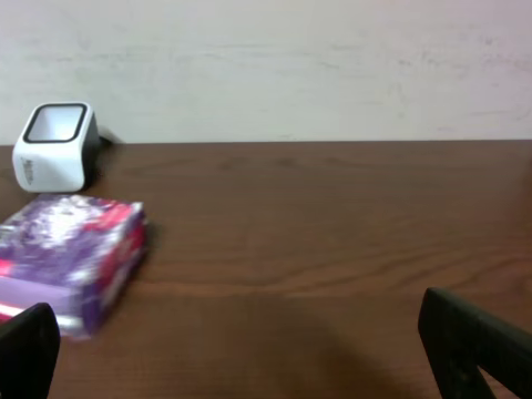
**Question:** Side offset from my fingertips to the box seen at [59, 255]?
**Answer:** 5.3 inches left

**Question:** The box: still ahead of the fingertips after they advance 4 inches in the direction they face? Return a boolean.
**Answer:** true

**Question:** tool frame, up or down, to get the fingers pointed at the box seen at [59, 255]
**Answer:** down

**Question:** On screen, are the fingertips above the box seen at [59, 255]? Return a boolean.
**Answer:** false

